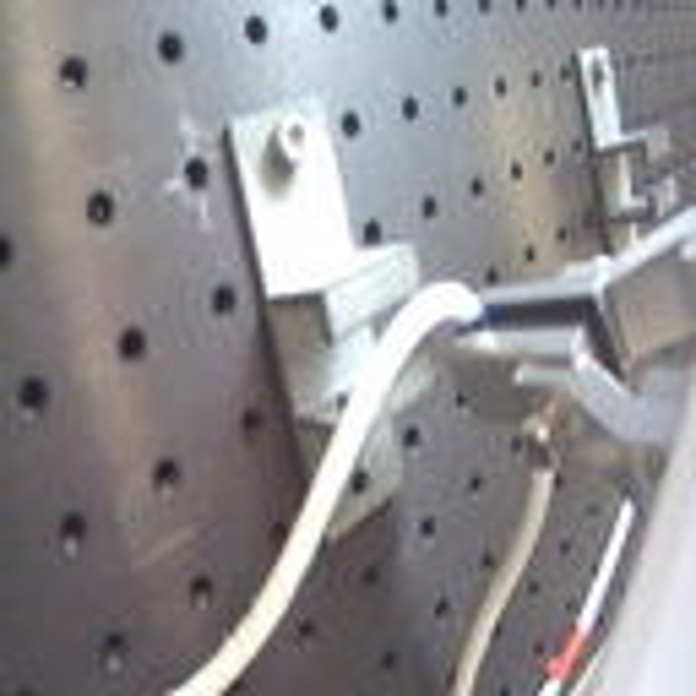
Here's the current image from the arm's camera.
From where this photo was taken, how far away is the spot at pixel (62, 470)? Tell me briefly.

The depth is 11.4 cm.

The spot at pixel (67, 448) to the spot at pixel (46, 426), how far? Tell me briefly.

Somewhere around 0.6 cm.

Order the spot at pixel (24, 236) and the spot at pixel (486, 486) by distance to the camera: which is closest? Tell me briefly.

Should be the spot at pixel (24, 236).

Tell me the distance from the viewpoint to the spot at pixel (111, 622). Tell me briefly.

That's 12.0 cm.

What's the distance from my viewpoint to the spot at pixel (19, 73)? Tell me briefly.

About 10.5 cm.

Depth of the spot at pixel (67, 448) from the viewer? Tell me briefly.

Roughly 11.5 cm.

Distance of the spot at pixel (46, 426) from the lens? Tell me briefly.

The spot at pixel (46, 426) sits about 11.2 cm away.

